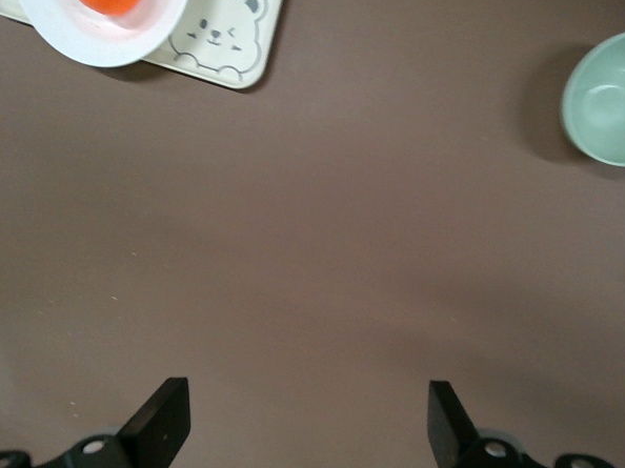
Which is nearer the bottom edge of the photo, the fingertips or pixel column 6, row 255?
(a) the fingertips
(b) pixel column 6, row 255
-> a
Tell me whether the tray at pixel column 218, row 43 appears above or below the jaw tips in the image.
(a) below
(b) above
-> b
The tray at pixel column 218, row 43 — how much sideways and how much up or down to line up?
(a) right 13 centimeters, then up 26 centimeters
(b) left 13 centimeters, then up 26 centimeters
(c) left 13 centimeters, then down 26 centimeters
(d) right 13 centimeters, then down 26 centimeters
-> b
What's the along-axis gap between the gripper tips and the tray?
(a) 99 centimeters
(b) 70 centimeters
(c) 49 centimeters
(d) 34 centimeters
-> d
